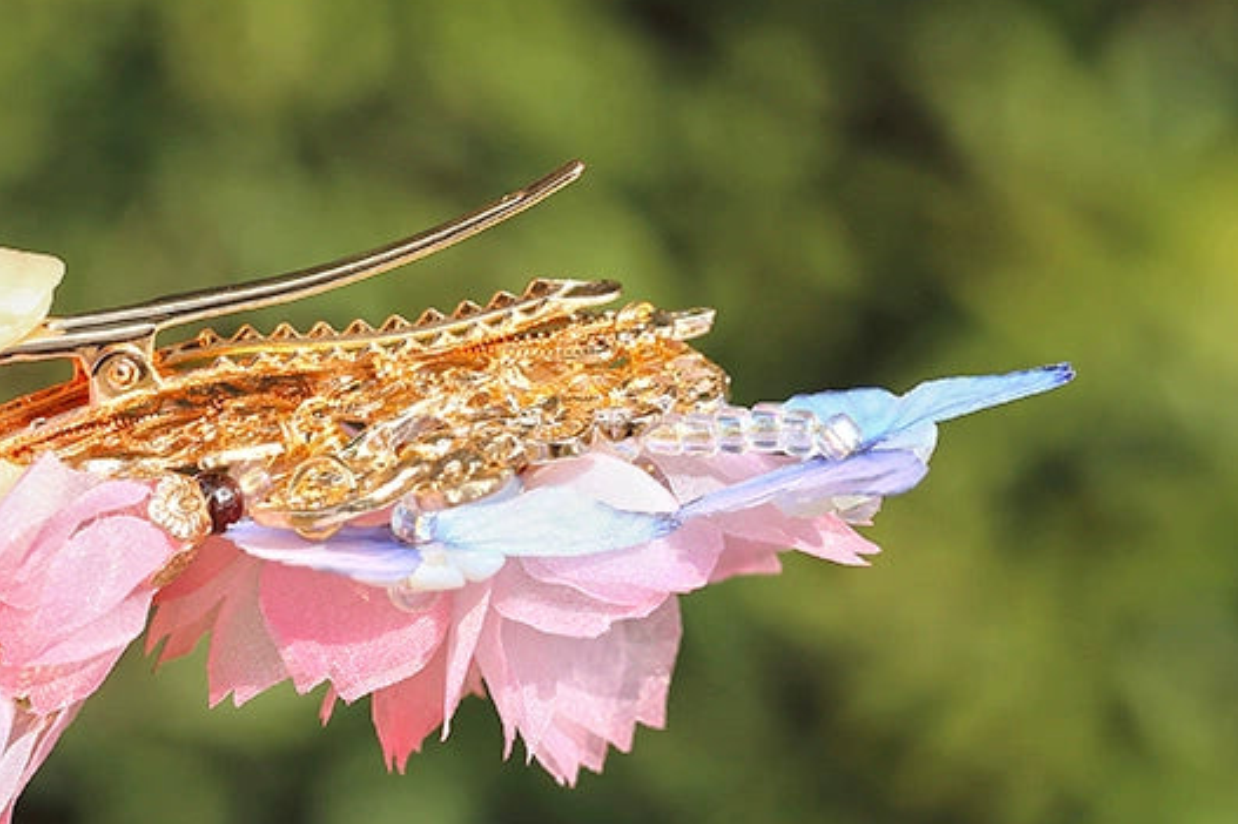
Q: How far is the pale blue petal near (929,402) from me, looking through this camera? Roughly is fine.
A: Estimated at 220 millimetres.
